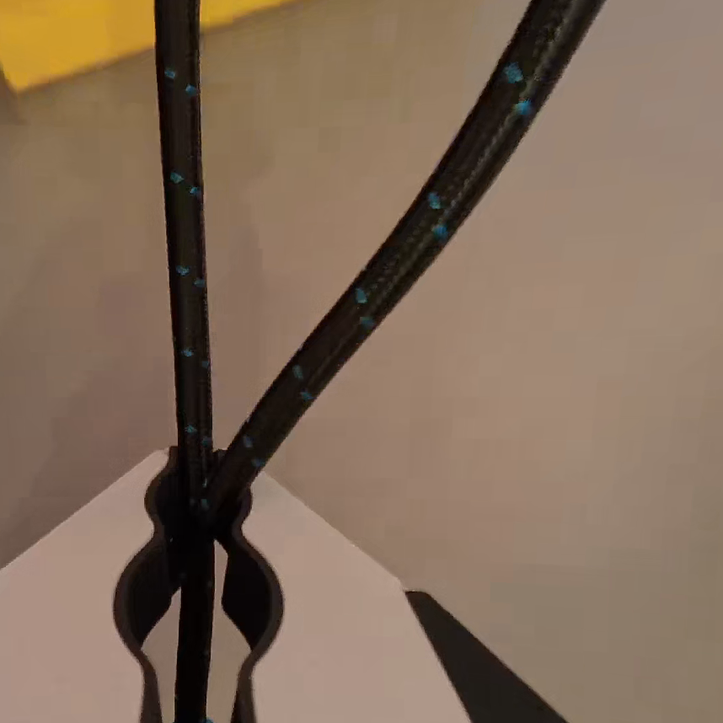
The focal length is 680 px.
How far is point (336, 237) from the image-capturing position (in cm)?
35.2

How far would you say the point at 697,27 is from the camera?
1.372 ft

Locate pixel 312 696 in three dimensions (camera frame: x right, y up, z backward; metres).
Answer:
(-0.005, -0.038, -0.072)

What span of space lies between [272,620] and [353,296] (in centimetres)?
4.5

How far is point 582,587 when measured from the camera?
29.5 centimetres

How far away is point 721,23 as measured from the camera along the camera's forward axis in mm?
420

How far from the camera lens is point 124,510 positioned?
0.336 ft

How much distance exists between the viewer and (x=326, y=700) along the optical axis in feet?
0.237

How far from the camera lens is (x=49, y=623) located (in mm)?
75

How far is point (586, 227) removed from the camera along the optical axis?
1.204ft

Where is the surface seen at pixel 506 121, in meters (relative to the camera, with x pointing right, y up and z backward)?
(0.014, 0.024, -0.089)

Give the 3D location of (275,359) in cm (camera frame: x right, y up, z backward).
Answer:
(-4.3, -0.2, -32.2)

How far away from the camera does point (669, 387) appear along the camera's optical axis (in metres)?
0.338
